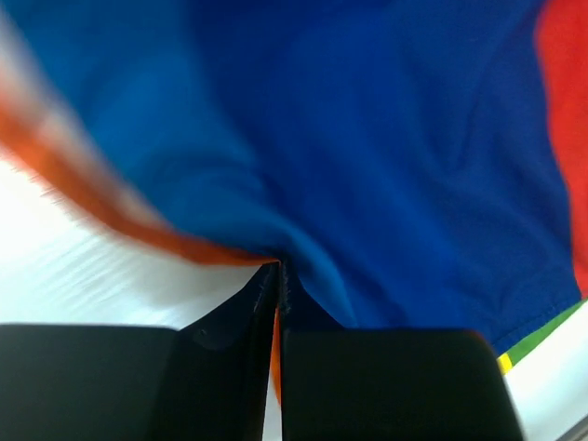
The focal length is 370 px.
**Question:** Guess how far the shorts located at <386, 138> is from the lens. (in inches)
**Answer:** About 5.9in.

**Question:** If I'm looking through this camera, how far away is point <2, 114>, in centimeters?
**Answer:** About 10.6cm.

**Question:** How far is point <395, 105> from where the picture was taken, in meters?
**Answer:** About 0.146m.

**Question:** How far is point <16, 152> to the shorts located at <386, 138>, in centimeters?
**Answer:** About 12.9cm.

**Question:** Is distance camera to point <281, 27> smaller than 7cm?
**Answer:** No.

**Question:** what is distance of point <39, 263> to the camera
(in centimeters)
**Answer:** About 12.1cm.

